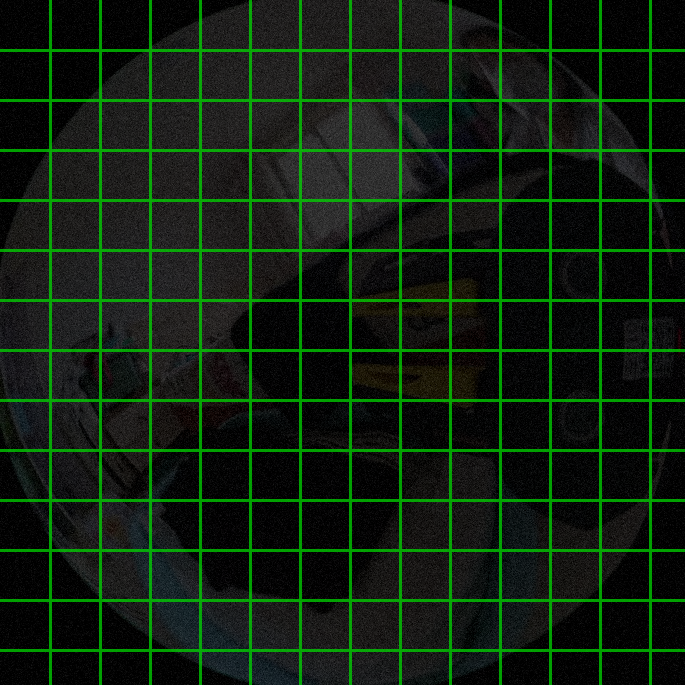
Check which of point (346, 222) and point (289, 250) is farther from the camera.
point (289, 250)
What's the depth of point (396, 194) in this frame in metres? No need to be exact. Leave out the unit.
2.1
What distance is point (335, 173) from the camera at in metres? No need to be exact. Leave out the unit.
2.4
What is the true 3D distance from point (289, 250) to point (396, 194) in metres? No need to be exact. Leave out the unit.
1.8
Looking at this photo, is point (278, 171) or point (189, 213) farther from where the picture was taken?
point (278, 171)
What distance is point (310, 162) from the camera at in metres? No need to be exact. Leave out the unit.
2.4
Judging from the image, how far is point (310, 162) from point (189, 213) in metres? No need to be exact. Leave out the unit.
2.1
